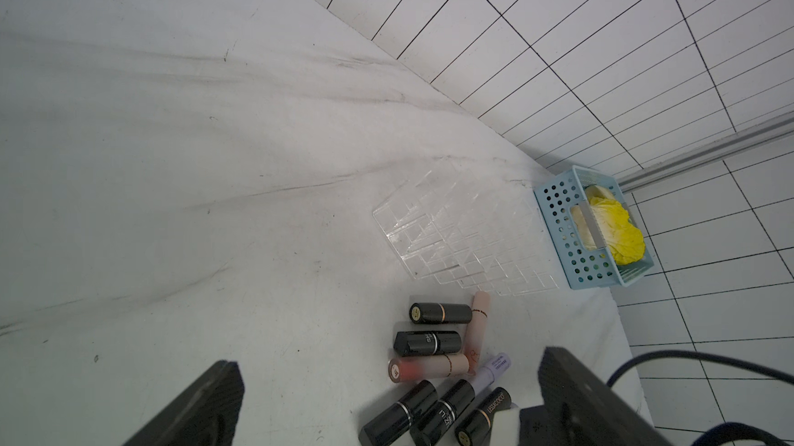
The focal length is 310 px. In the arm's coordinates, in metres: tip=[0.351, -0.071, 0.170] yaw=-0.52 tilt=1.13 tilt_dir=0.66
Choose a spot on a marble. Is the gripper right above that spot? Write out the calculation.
Marble: pixel (171, 139)
Where the gripper would land: (227, 378)
Error right in the image: about -0.075 m
Error up in the image: about 0.146 m
Image right, in the arm's axes = (cos(yaw), sin(yaw)) = (cos(-0.52), sin(-0.52)) = (0.868, -0.497)
Image up, in the arm's axes = (-sin(yaw), cos(yaw)) = (0.497, 0.868)
Move = error right * image right + error up * image up = -0.075 * (0.868, -0.497) + 0.146 * (0.497, 0.868) = (0.007, 0.164) m
New position = tip + move = (0.351, -0.071) + (0.007, 0.164) = (0.358, 0.093) m
Length of the move = sqrt(0.007^2 + 0.164^2) = 0.164 m
Lined up (within 0.02 m)? 0.164 >= 0.02, so no
